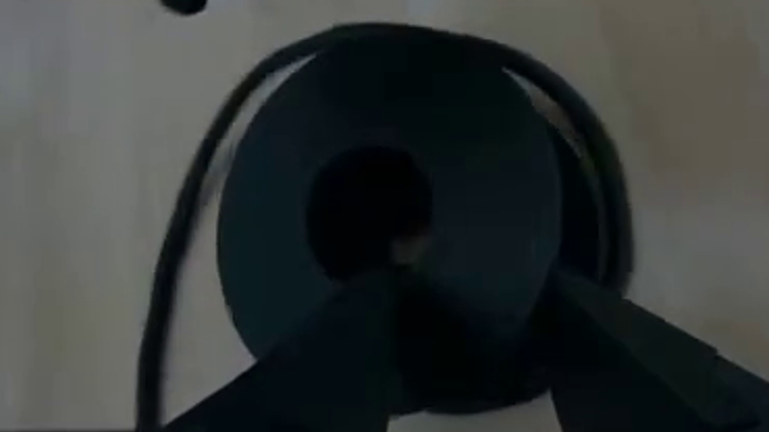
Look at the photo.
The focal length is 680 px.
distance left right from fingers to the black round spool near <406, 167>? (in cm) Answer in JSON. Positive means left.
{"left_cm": 1.0}
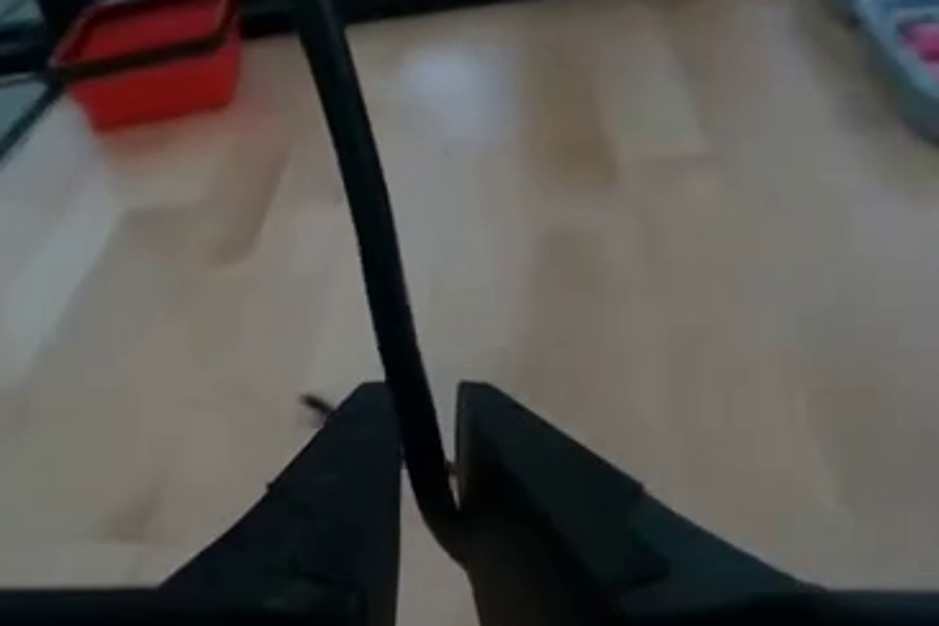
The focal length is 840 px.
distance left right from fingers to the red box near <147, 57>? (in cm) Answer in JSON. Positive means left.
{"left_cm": 13.6}
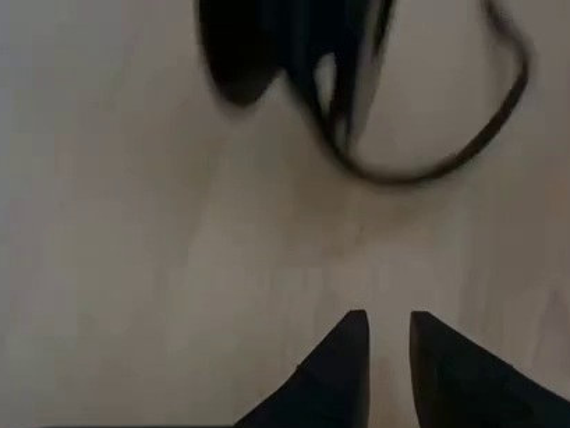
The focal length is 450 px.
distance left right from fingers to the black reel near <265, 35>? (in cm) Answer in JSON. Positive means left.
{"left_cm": 2.9}
